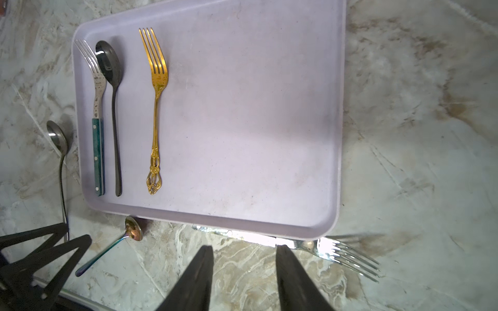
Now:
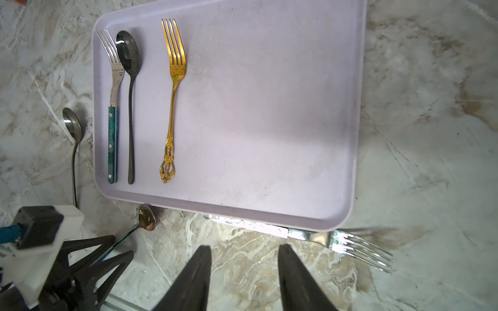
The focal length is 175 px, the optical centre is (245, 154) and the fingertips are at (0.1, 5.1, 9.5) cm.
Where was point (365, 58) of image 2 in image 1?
[347, 61]
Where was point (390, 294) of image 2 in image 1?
[380, 300]
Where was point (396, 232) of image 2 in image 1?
[384, 238]
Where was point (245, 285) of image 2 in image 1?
[236, 295]
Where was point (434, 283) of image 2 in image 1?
[423, 288]
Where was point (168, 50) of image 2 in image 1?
[149, 59]
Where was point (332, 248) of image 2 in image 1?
[321, 255]
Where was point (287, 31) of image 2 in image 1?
[268, 36]
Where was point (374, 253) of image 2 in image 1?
[362, 259]
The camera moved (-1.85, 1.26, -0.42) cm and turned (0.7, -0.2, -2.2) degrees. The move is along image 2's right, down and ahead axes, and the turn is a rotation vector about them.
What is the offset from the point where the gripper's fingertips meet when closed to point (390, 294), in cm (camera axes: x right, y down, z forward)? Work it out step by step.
Same point in image 1: (380, 300)
Lens distortion: small
With the camera's turn undone = (380, 300) rotated by (-0.7, 0.2, 2.2) degrees = (377, 309)
Shift in y = 309 - 294 = 15 px
Pixels from centre = 309 - 154 = 155 px
Depth = (focal length * move down - pixels from centre * move ahead) / shift = (175 * 1.26 - 155 * (-0.42)) / 15 = (220.5 - (-65.1)) / 15 = 285.6 / 15 = 19.0 cm
Right of the camera ~ 15.9 cm
Down from the camera ~ 14.2 cm
Offset = (right, down, depth) - fingertips = (15.9, 14.2, 19.0) - (0.1, 5.1, 9.5) = (15.8, 9.1, 9.5) cm
Between the fingers? no
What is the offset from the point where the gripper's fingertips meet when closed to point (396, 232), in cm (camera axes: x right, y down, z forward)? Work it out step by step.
Same point in image 1: (384, 238)
Lens distortion: small
With the camera's turn undone = (384, 238) rotated by (-0.7, 0.2, 2.2) degrees = (382, 246)
Shift in x = 382 - 396 = -14 px
Pixels from centre = 382 - 245 = 137 px
Depth = (focal length * move right - pixels from centre * move ahead) / shift = (175 * (-1.85) - 137 * (-0.42)) / (-14) = (-323.75 - (-57.54)) / (-14) = -266.21 / (-14) = 19.0 cm
Right of the camera ~ 16.5 cm
Down from the camera ~ 8.0 cm
Offset = (right, down, depth) - fingertips = (16.5, 8.0, 19.0) - (0.1, 5.1, 9.5) = (16.4, 2.9, 9.5) cm
Between the fingers? no
